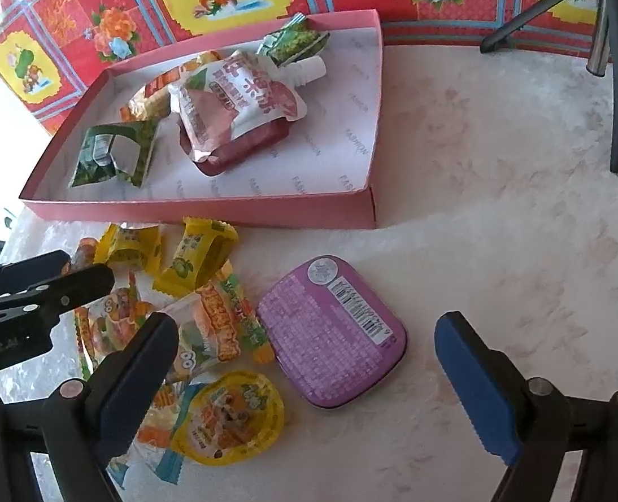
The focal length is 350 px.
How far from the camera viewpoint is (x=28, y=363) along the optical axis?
6.80 inches

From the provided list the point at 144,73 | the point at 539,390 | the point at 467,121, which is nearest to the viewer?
the point at 539,390

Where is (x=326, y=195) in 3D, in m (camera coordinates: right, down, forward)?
(0.007, -0.022, 0.140)

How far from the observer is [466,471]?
106mm

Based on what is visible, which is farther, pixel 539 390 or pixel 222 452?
pixel 222 452

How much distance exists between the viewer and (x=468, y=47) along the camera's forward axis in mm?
214

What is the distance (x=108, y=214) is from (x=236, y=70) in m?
0.122

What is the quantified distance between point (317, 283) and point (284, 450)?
73 mm

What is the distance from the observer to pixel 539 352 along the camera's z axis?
0.388 ft

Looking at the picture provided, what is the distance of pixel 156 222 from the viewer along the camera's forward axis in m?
0.193

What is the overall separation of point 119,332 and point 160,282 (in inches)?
1.33

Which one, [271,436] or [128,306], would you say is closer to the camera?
[271,436]

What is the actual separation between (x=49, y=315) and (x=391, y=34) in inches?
11.41

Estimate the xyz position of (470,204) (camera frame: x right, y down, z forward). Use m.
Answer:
(0.080, -0.021, 0.157)

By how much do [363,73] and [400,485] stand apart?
0.786ft

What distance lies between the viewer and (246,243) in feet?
0.576

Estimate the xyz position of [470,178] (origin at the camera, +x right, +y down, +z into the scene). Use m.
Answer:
(0.084, -0.036, 0.163)

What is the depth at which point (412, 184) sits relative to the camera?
6.68 inches

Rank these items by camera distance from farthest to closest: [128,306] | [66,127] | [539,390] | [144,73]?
[144,73]
[66,127]
[128,306]
[539,390]

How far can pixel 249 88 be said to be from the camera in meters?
0.184

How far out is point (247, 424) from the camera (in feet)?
0.394

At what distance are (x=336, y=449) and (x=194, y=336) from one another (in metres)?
0.074

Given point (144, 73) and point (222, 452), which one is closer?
point (222, 452)
